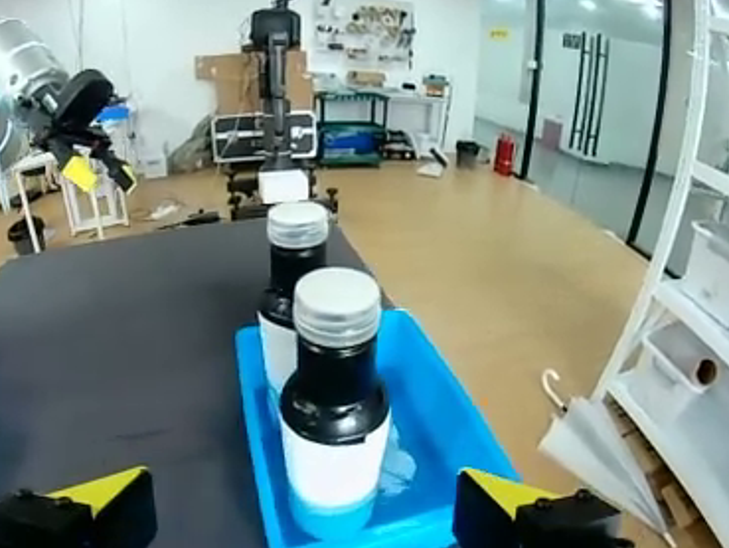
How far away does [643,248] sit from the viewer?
284.2 cm

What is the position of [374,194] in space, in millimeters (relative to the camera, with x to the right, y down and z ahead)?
(83, -627, 3279)

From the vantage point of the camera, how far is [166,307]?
0.515 m

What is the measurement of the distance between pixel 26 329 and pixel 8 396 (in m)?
0.142

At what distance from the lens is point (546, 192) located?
3787 mm

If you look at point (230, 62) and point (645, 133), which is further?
point (230, 62)

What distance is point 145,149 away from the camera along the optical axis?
371.9 cm

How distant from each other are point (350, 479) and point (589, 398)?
1572 mm

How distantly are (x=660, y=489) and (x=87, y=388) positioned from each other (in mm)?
1563

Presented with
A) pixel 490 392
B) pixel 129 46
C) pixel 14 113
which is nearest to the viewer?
pixel 14 113

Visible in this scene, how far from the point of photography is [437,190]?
3465 mm

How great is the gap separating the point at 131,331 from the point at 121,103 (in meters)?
3.454

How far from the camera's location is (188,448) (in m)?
0.326

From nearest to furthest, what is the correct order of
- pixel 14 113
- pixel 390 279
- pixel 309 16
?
1. pixel 14 113
2. pixel 390 279
3. pixel 309 16

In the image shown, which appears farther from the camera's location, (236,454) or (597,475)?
(597,475)

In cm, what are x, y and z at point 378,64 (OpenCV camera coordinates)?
(19.5, -229.3, 415.8)

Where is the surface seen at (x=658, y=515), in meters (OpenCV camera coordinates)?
(0.965, 0.703, 0.911)

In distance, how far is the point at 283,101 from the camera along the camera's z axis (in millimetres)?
2410

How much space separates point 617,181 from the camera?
3033 mm

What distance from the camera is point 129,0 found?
2.983 m

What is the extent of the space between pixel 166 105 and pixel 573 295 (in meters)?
3.880

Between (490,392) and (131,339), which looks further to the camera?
(490,392)

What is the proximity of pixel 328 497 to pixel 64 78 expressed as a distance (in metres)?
0.579
